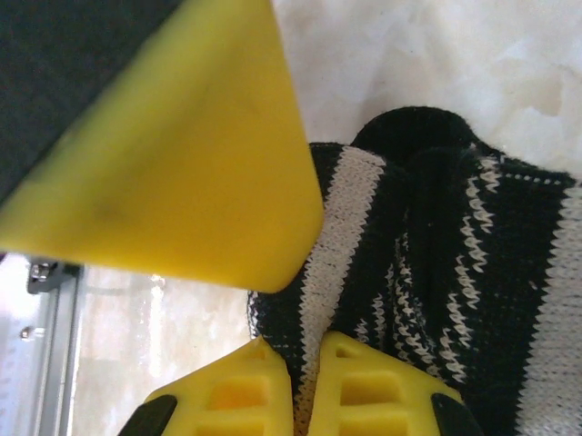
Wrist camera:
Nearer to camera: pixel (457,161), or pixel (27,409)?
A: pixel (457,161) B: pixel (27,409)
A
What is the distance between the camera and pixel (524,377)?
A: 4 cm B: 7 cm
B
Judging from the image, how far is pixel (500,317) from pixel (457,161)?
A: 4 cm B: 2 cm
A
How far from the camera would you say pixel (303,324) is?
A: 8 cm B: 17 cm
A
camera to pixel (500,317) distance pls
A: 16 cm B: 7 cm C: 3 cm
B
How much extra depth does pixel (480,51) have over pixel (306,248)? (in cm) Round it.
3 cm
how far is pixel (480,51) from pixel (524,377) in real life
A: 9 cm B: 19 cm
A
